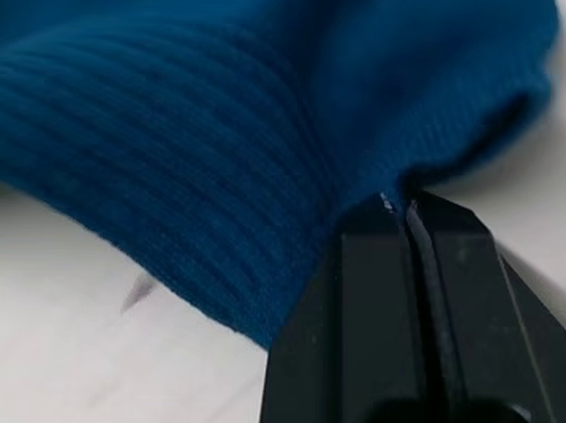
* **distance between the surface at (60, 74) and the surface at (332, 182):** 4 cm.
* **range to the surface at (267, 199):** 9 cm.
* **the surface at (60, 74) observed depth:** 9 cm.
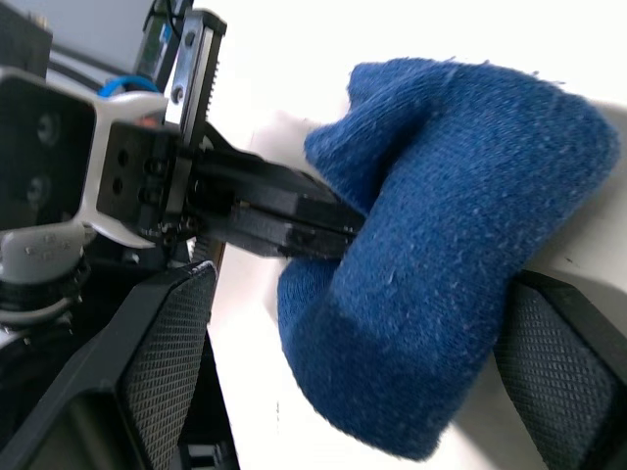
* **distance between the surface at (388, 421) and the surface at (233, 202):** 8 cm.
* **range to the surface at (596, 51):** 9 cm.
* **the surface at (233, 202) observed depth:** 13 cm.
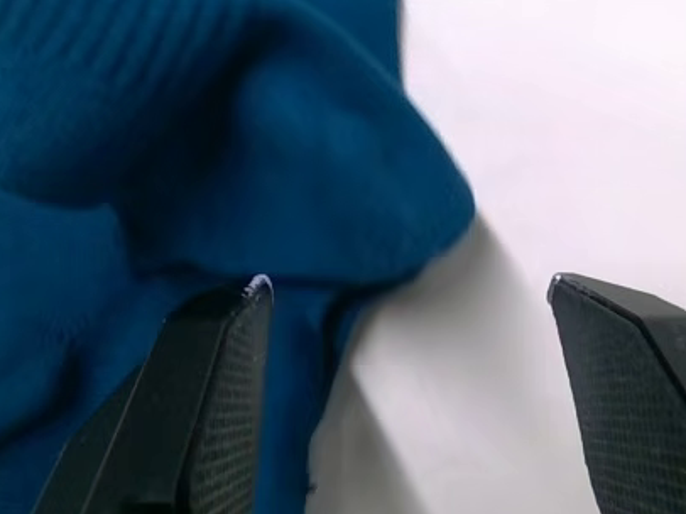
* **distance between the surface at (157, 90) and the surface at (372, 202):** 5 cm.
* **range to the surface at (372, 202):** 12 cm.
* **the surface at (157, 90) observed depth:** 8 cm.
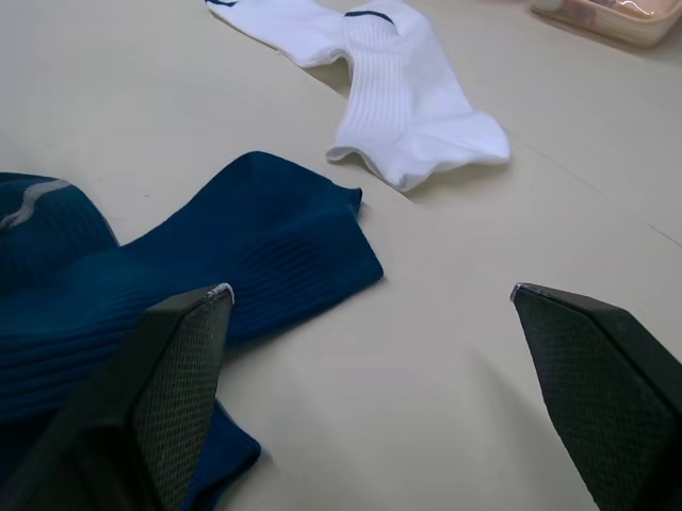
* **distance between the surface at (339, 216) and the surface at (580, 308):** 11 cm.
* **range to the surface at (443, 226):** 19 cm.
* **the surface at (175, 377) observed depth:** 7 cm.
